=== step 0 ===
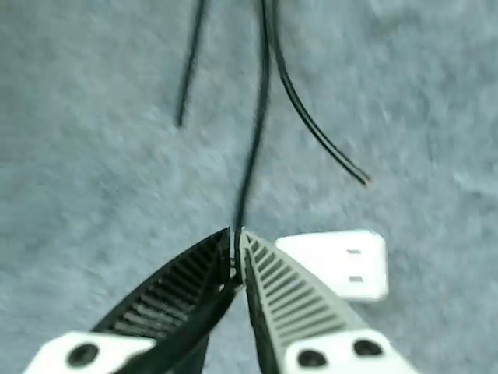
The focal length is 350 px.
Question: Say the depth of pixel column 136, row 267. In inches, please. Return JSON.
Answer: {"answer_in": 8.0}

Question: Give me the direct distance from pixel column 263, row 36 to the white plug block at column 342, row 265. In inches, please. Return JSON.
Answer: {"answer_in": 4.4}

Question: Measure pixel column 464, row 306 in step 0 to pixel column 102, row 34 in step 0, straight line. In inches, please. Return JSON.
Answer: {"answer_in": 9.1}

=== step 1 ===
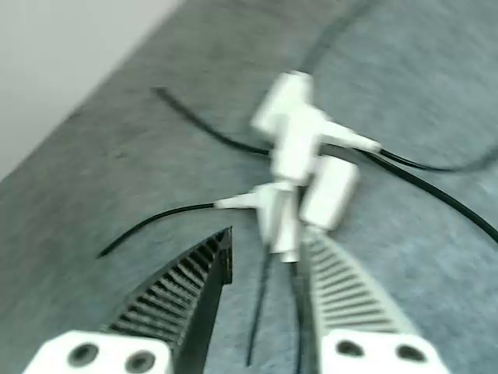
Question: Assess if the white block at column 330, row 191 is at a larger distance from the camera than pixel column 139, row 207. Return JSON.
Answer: {"answer": false}

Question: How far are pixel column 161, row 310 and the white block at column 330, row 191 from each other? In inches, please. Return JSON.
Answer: {"answer_in": 7.3}

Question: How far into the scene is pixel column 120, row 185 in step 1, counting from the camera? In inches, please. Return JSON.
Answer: {"answer_in": 12.5}

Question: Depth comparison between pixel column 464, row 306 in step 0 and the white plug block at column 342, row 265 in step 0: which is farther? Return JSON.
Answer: {"answer": "pixel column 464, row 306 in step 0"}

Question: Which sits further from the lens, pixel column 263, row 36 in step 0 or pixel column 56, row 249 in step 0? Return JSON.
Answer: {"answer": "pixel column 56, row 249 in step 0"}

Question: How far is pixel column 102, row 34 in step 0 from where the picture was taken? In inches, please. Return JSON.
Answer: {"answer_in": 6.7}

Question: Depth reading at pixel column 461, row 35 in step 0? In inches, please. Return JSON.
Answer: {"answer_in": 5.9}

